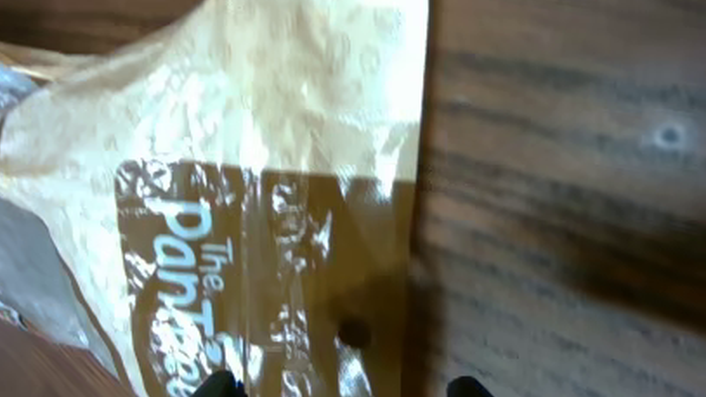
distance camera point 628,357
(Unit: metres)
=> Somewhere near 0.106 m.
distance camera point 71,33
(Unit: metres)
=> Somewhere near 0.192 m.
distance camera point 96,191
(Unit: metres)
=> Somewhere near 0.127 m.
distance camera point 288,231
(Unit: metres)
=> Somewhere near 0.121 m.
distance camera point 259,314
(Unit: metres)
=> Somewhere near 0.127 m.
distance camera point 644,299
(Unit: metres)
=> Somewhere near 0.102 m.
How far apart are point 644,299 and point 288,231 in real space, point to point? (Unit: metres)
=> Around 0.071 m.
